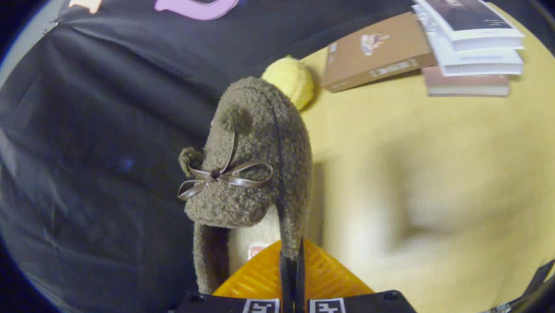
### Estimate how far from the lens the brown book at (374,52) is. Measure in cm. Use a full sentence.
The brown book at (374,52) sits 36.8 centimetres from the camera.

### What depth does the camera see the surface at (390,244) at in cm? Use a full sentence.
In this image, the depth of the surface at (390,244) is roughly 27.8 centimetres.

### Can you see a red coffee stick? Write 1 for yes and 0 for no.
0

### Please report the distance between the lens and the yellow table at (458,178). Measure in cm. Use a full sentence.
The yellow table at (458,178) appears at a camera distance of 23.8 centimetres.

